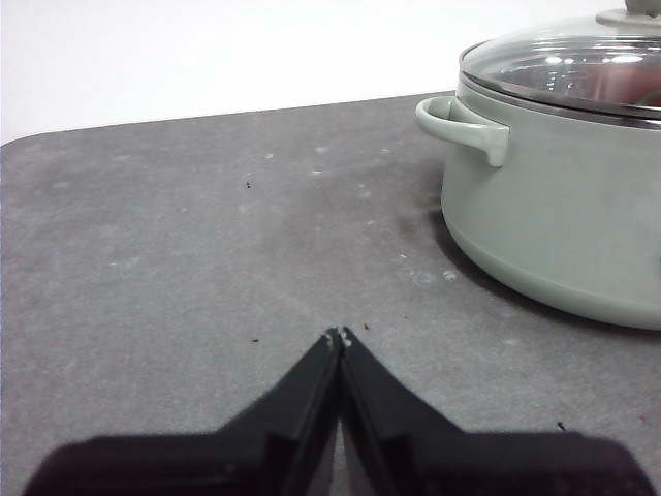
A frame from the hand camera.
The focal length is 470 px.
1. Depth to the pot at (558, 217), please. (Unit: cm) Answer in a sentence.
From the viewpoint of this photo, the pot at (558, 217) is 26.4 cm away.
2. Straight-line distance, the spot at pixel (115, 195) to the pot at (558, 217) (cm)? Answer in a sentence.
Measured point to point, the spot at pixel (115, 195) and the pot at (558, 217) are 43.3 cm apart.
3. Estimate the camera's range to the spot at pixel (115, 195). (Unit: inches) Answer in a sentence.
The camera sees the spot at pixel (115, 195) at a depth of 19.7 in.
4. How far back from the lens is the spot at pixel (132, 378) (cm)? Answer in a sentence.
The z-distance from the camera to the spot at pixel (132, 378) is 28.3 cm.
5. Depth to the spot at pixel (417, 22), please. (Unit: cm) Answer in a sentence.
In camera coordinates, the spot at pixel (417, 22) has a depth of 74.6 cm.
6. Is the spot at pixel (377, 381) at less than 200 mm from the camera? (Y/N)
Y
